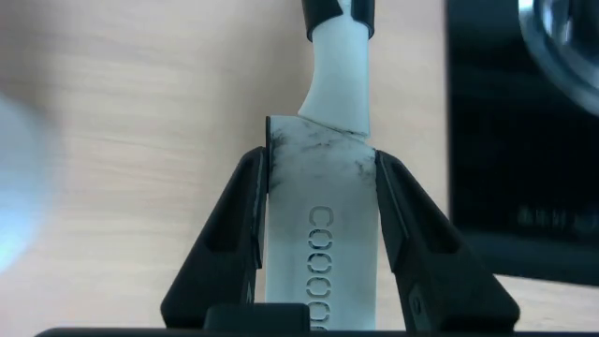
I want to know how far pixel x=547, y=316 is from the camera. 24.8cm
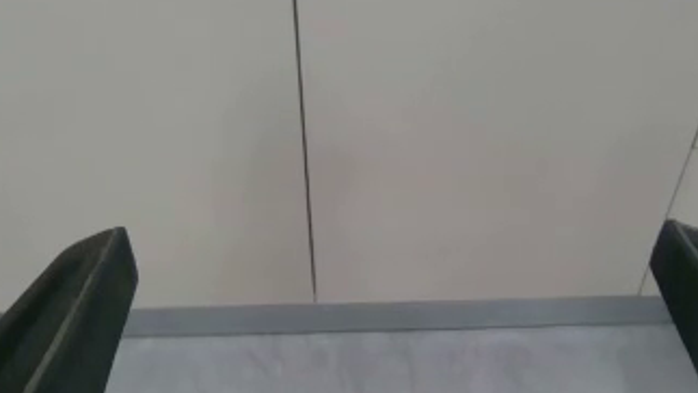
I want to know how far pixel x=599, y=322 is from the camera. 105.1cm
